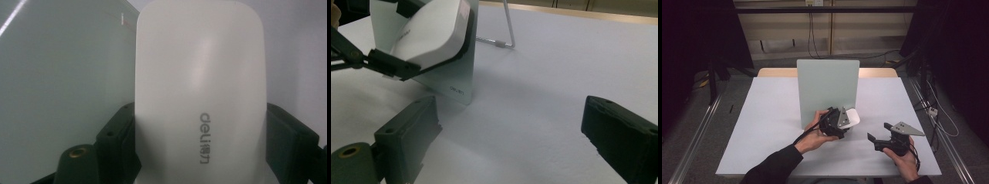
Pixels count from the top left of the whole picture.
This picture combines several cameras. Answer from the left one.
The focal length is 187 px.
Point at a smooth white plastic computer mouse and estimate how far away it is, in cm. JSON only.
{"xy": [200, 98], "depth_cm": 8.0}
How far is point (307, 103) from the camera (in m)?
0.153
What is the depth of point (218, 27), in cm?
8.5
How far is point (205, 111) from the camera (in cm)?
7.9
